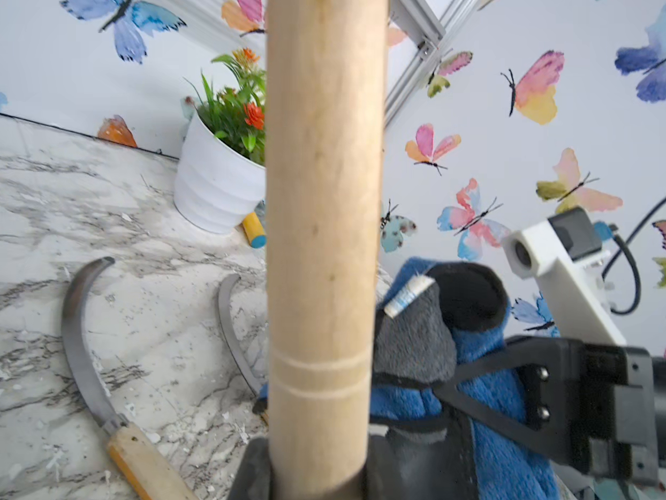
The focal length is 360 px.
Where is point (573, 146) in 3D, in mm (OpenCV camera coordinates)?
(398, -163, 639)

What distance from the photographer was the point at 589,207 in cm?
62.9

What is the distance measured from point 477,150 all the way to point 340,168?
74.6 centimetres

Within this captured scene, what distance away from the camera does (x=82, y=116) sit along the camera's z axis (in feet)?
1.503

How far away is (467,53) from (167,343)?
2.410 ft

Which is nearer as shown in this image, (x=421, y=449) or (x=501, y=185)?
(x=421, y=449)

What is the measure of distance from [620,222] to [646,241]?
0.138 ft

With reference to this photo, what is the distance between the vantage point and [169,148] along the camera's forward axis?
22.42 inches

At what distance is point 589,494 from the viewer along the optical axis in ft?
1.998

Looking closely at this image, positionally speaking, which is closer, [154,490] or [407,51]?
[154,490]

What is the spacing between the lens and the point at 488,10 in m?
0.709

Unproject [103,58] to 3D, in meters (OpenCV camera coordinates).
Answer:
(-0.293, -0.227, 0.435)

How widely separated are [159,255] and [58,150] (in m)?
0.171

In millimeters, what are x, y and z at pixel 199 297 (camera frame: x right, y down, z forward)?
(-141, 47, 369)

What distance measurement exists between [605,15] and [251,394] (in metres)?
0.750

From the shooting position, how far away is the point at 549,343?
0.710ft

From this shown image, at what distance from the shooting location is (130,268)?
0.338m

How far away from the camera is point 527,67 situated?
2.217ft

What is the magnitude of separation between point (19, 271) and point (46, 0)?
0.297 meters

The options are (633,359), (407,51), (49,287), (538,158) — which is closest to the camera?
(633,359)

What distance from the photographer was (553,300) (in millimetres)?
244

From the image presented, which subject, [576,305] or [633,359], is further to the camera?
[576,305]

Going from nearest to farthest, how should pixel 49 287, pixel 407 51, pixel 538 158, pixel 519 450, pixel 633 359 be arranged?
pixel 633 359, pixel 519 450, pixel 49 287, pixel 538 158, pixel 407 51
